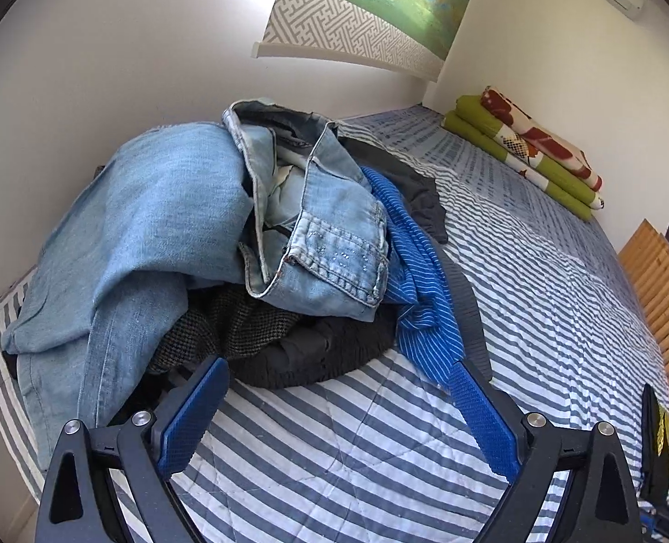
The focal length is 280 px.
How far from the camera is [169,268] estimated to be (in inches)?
5.01

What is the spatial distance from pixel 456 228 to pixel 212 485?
51.5 centimetres

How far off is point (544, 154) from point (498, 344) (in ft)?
3.846

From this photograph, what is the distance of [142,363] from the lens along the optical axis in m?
0.130

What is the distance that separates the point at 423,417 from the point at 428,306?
11.1 cm

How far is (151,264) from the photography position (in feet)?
0.394

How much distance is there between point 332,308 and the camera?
0.656 feet

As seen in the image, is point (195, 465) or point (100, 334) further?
point (195, 465)

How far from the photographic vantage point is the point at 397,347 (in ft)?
0.937

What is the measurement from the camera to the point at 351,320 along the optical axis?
23.9 cm

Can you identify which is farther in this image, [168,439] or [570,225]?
[570,225]

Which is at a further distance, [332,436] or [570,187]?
[570,187]

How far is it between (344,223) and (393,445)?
200 mm

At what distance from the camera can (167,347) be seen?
0.473ft

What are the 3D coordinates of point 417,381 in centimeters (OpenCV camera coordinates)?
(8.4, 11.1, 26.4)

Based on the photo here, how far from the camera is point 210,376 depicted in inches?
3.66

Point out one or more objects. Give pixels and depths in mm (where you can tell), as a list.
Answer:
- blue striped garment [421,285]: 272 mm
- wall scroll [352,23]

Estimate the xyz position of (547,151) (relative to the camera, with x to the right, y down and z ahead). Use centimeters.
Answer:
(96.8, -55.4, 93.7)
